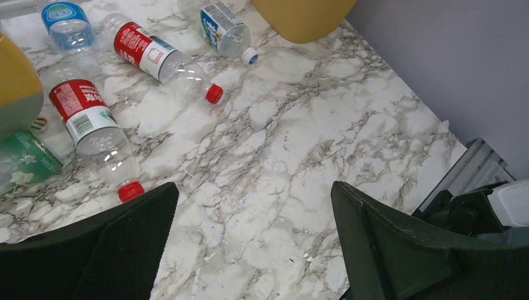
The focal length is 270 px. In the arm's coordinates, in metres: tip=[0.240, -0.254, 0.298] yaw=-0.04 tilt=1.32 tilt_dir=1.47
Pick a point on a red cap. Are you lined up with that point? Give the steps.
Red cap: pixel (131, 190)
Going straight down, the gripper lands at: (210, 245)
Gap right in the image ≈ -0.115 m
Gap up in the image ≈ 0.062 m
Image right, in the arm's axes = (cos(yaw), sin(yaw)) = (cos(-0.04), sin(-0.04)) = (0.999, -0.040)
Image up, in the arm's axes = (-sin(yaw), cos(yaw)) = (0.040, 0.999)
Move = gap right × image right + gap up × image up = -0.115 × (0.999, -0.040) + 0.062 × (0.040, 0.999) = (-0.112, 0.067) m
New position = tip + move = (0.240, -0.254) + (-0.112, 0.067) = (0.128, -0.187) m
Distance to move = √((-0.112)² + 0.067²) = 0.131 m
Lined up (within 0.02 m)? 0.131 ≥ 0.02, so no
